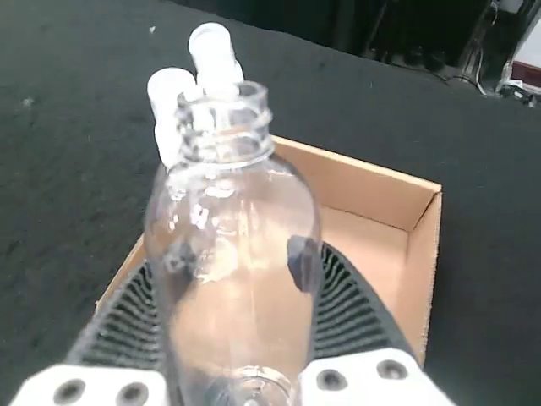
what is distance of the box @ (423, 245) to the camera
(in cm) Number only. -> 23.9
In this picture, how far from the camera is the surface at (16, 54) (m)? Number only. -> 0.420
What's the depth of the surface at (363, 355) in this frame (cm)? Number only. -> 8.2
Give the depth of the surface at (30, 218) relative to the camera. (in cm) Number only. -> 29.0
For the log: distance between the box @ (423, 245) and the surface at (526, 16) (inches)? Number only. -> 78.4
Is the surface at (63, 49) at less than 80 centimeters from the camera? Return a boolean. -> True
